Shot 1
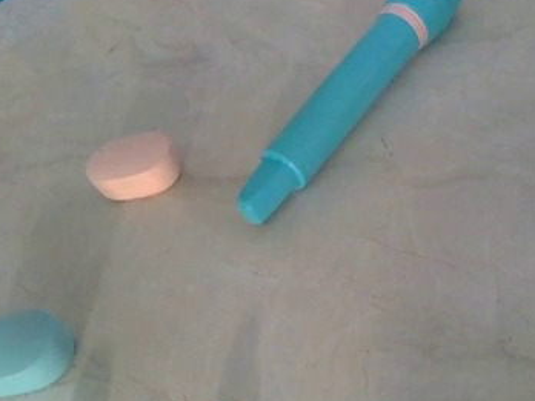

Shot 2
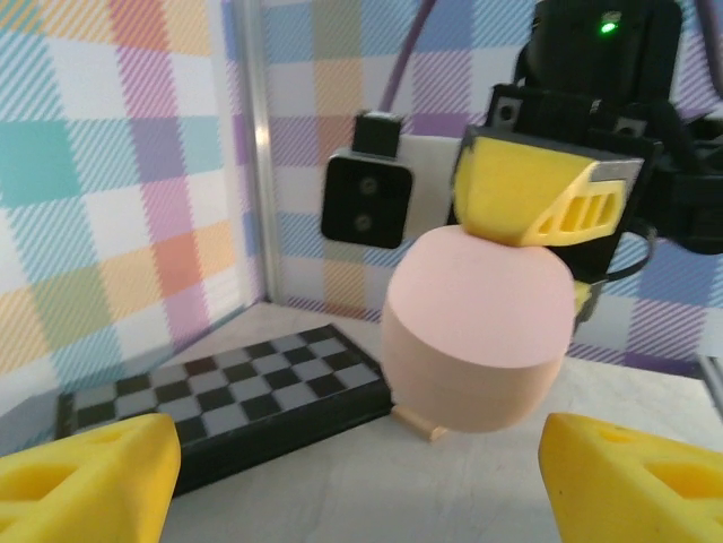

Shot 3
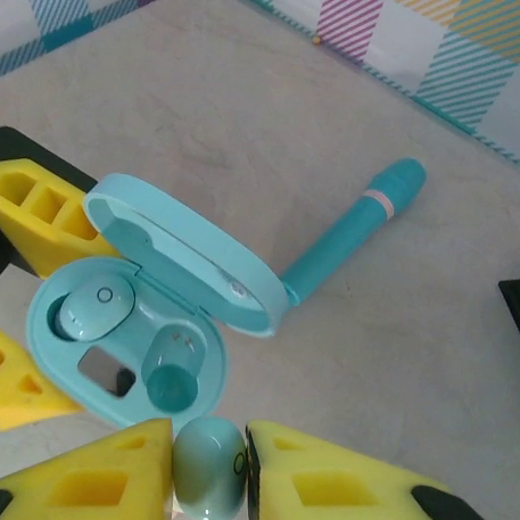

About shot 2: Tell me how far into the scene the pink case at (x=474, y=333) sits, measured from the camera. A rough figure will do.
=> around 9 centimeters
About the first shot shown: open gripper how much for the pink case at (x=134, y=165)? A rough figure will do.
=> around 6 centimeters
